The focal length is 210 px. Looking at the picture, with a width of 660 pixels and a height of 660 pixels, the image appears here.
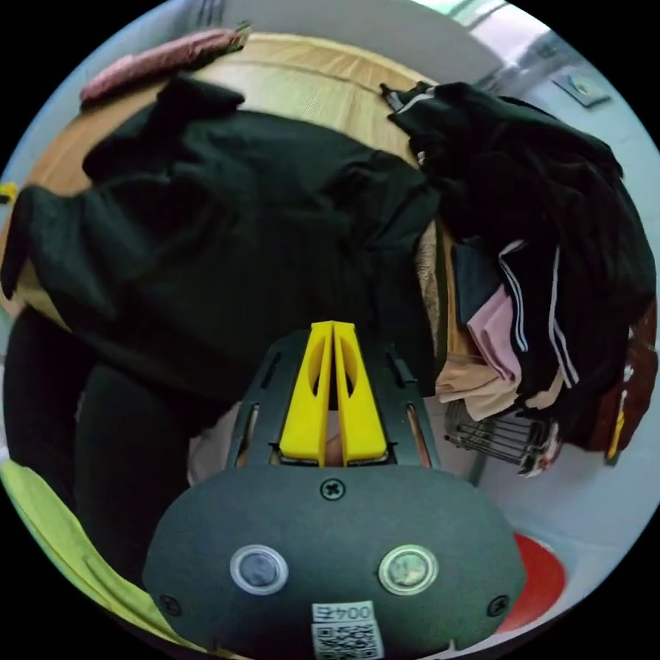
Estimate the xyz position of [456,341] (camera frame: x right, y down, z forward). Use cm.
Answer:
(22.3, 2.0, 32.1)

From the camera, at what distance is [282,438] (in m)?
0.06

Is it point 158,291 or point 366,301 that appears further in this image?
point 366,301

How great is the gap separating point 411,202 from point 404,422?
349 mm

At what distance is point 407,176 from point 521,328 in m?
0.36

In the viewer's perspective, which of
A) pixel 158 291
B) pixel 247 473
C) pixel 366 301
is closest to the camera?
pixel 247 473

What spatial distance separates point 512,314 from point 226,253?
487mm

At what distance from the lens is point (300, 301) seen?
0.789ft

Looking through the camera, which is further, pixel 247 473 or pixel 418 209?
pixel 418 209

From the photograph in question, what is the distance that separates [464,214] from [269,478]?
47.7 centimetres

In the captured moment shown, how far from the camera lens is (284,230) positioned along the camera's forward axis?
0.752 ft

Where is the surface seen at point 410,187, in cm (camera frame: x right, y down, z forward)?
(13.6, -24.5, 28.8)

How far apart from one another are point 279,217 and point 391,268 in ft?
0.52

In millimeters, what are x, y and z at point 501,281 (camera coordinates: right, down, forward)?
(346, -100, 321)

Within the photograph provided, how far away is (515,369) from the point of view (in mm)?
285

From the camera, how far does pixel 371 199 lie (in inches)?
10.74

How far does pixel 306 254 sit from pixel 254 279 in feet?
0.22

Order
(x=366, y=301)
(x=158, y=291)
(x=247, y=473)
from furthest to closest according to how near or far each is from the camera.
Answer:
1. (x=366, y=301)
2. (x=158, y=291)
3. (x=247, y=473)

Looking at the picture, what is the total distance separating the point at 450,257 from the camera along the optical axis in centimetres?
34.0

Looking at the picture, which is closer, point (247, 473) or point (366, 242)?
point (247, 473)

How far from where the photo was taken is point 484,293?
1.048 ft

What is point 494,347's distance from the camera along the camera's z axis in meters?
0.29

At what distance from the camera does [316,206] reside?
237 millimetres
